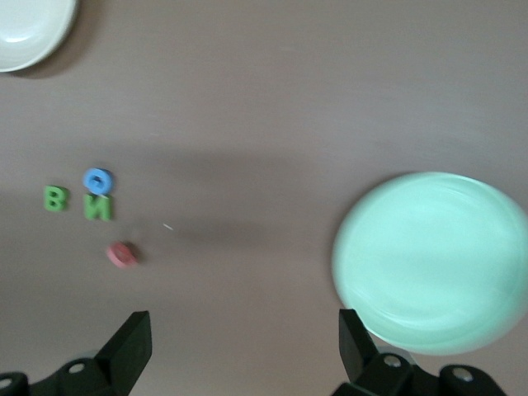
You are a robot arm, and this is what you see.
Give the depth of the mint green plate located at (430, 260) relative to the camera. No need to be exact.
Close to 36 cm.
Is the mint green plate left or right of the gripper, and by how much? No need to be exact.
Maybe 20 cm to the right.
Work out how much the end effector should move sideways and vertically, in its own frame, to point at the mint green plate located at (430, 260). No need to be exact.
Shift 20 cm to the right and 3 cm down.
